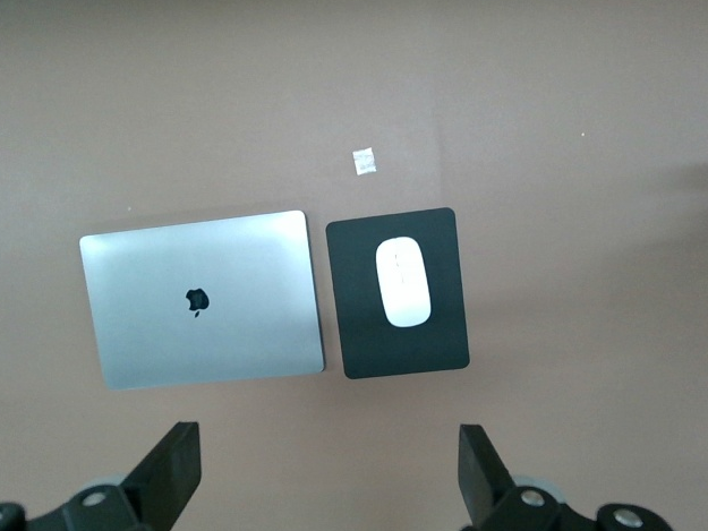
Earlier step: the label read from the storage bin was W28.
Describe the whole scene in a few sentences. A closed silver laptop lies on a plain brownish surface, with a white mouse on a dark pad to its right. A small pale scrap sits above the pad. Two dark gripper parts reach in from the bottom corners.
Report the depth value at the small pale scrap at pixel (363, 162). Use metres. 0.552
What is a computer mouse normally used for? Moving a pointer on screen
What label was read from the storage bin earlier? W28
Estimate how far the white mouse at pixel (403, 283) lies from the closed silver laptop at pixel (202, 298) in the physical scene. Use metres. 0.263
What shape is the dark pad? Rectangle with rounded corners
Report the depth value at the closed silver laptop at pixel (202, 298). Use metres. 0.575
